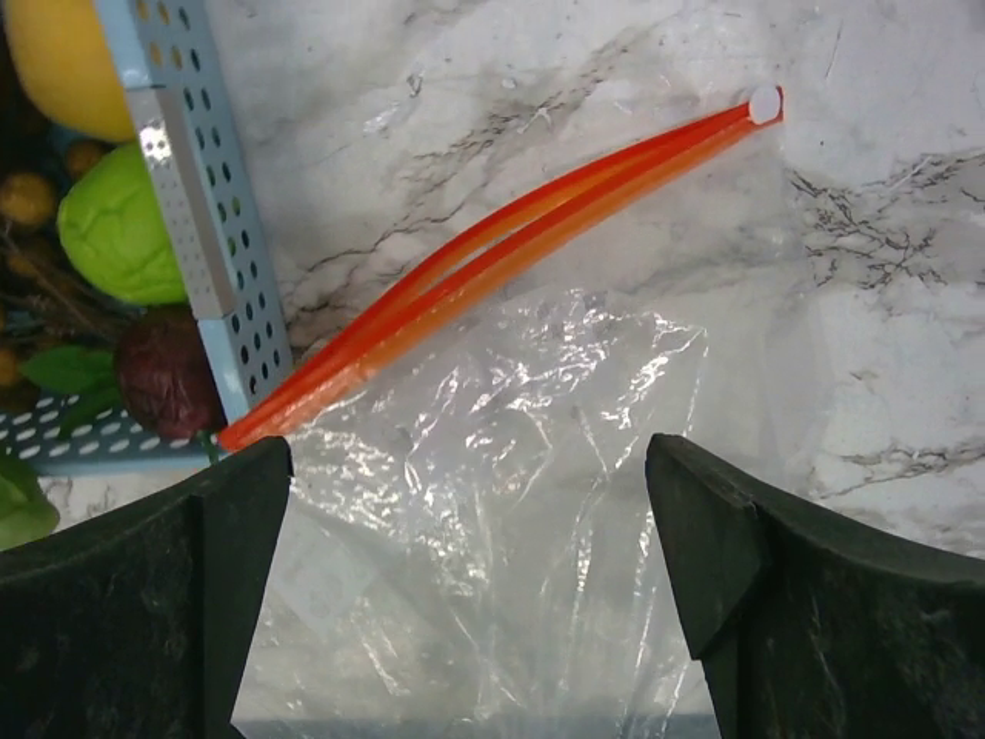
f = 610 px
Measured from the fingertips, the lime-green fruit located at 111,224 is 18 cm away.
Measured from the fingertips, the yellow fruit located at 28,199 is 22 cm away.
